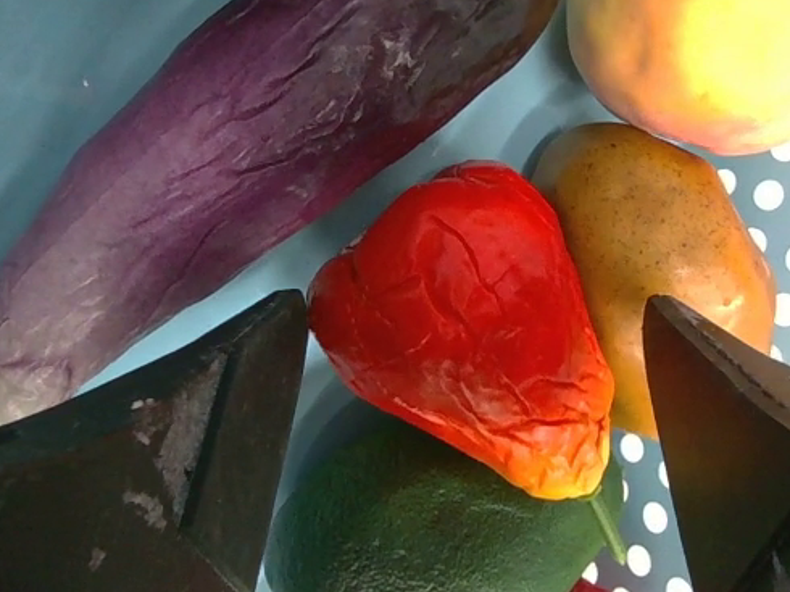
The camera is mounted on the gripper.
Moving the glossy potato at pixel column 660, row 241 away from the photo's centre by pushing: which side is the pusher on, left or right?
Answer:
Left.
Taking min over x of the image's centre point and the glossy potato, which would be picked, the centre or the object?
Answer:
The centre.
